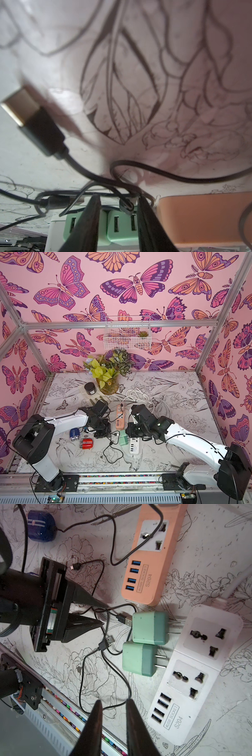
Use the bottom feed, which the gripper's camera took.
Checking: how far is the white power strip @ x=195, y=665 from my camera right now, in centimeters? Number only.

16.8

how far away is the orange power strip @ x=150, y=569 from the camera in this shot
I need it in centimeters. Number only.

18.2

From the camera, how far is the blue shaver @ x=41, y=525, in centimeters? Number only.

27.0

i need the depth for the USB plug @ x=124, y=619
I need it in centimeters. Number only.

22.7

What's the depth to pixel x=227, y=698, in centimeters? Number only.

18.4

